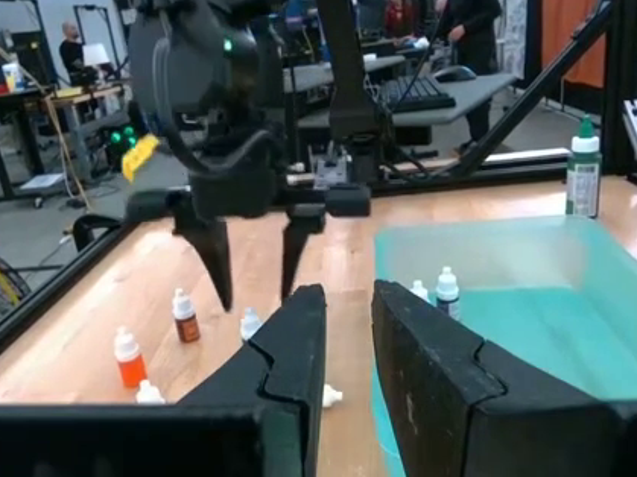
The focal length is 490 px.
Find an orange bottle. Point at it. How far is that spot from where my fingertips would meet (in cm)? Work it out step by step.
Where the fingertips would meet: at (343, 295), depth ≈ 11.0 cm
Orange bottle: at (129, 357), depth ≈ 38.5 cm
Ahead = object depth − fingertip depth = 38.5 − 11.0 = 27.5 cm
Right of the fingertips ≈ -14.2 cm
Down from the fingertips ≈ 9.7 cm
Total distance = √(ahead² + right² + down²) = √(27.5² + (-14.2)² + 9.7²) = 32.4 cm
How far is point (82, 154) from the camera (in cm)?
412.9
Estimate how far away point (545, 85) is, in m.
0.68
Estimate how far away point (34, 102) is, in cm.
360.3
